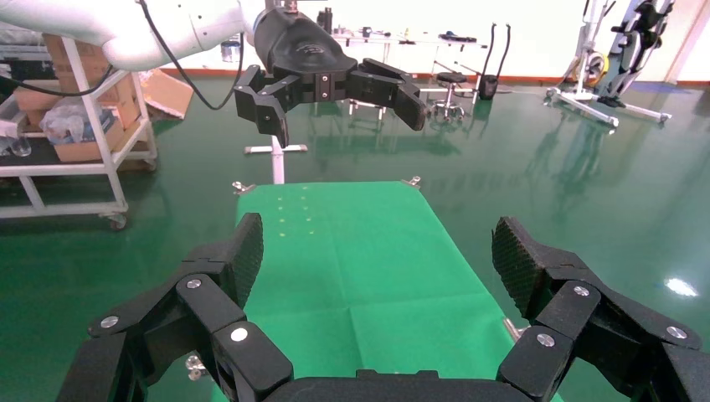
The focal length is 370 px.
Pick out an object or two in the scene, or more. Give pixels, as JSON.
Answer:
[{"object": "shelf cart", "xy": [66, 126]}]

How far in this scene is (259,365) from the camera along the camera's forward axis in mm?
75
